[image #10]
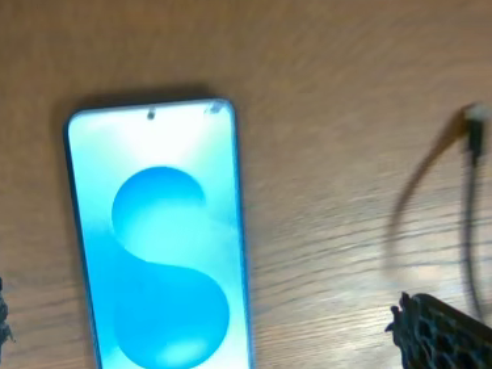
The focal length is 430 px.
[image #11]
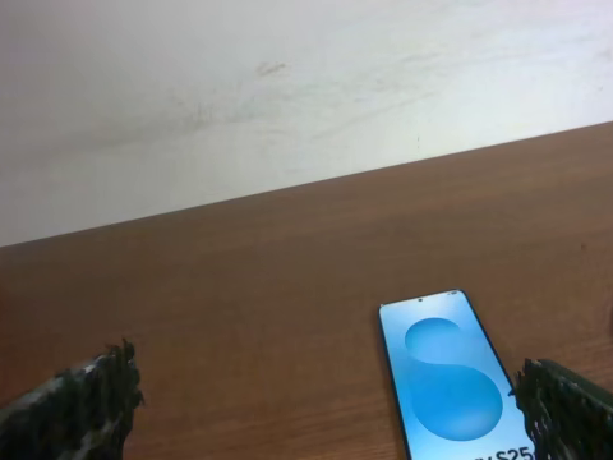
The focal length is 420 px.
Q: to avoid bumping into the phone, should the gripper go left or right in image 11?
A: Left
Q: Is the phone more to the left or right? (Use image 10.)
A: Left
